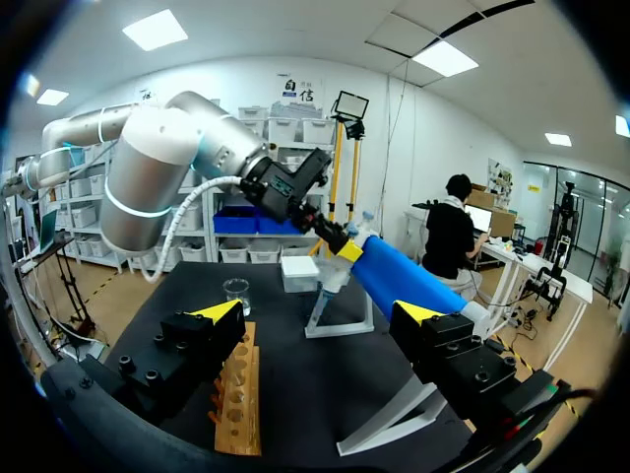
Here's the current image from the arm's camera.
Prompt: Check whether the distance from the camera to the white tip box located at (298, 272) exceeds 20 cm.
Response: yep

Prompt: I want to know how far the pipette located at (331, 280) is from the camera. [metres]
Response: about 0.321 m

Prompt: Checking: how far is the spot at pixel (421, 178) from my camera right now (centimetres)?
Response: about 265.9 cm

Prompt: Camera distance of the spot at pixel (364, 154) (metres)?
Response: about 2.401 m

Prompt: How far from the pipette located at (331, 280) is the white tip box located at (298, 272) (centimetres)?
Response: about 30.0 cm

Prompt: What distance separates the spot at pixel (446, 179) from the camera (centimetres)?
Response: about 274.9 cm

